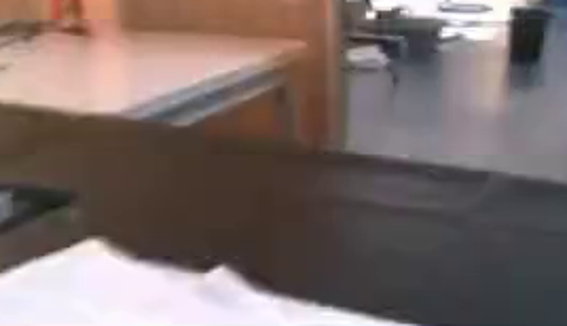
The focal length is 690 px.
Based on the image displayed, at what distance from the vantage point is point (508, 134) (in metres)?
3.56

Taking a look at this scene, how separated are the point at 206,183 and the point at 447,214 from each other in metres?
0.23

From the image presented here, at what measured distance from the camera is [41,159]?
2.366ft

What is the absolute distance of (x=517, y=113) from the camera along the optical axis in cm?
391.2

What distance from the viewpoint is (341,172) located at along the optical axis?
2.167 ft

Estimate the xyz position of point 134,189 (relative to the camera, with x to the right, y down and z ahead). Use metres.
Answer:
(-0.137, 0.025, 0.636)

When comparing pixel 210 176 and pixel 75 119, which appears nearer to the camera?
pixel 210 176

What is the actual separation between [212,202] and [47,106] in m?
0.43

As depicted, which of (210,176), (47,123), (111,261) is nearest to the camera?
(111,261)

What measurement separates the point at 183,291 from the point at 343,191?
0.774 ft

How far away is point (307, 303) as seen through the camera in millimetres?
433

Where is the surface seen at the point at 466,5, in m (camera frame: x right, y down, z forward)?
(1.653, -1.402, 6.452)

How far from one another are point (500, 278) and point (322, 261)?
0.399ft

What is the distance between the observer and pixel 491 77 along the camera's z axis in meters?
4.78

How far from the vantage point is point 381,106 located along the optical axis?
413.8cm

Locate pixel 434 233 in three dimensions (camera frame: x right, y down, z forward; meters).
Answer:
(0.115, 0.055, 0.524)

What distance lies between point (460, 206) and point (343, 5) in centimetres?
65.5

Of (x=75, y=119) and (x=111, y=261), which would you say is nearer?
(x=111, y=261)

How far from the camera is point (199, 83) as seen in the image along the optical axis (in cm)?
105.4

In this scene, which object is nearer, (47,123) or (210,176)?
(210,176)

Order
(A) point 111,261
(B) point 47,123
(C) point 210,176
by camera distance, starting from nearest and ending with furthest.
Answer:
(A) point 111,261 < (C) point 210,176 < (B) point 47,123

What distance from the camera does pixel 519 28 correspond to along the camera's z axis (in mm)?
5226

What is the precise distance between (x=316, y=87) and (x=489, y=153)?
2.12 meters
